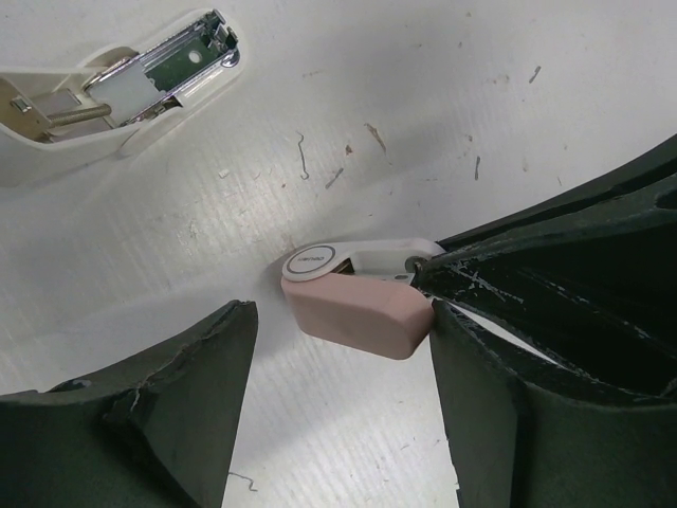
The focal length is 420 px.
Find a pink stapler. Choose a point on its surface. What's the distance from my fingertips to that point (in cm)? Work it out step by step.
Where the fingertips would meet: at (339, 308), depth ≈ 14.9 cm
Pink stapler: at (351, 296), depth ≈ 14.3 cm
Forward = object depth - fingertip depth = 14.3 - 14.9 = -0.6 cm
Right of the fingertips ≈ 0.4 cm
Down from the fingertips ≈ -0.5 cm
Straight-line distance = √(forward² + right² + down²) = √((-0.6)² + 0.4² + (-0.5)²) = 0.9 cm
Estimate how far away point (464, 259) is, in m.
0.14
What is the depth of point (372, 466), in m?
0.21
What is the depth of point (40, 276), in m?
0.15
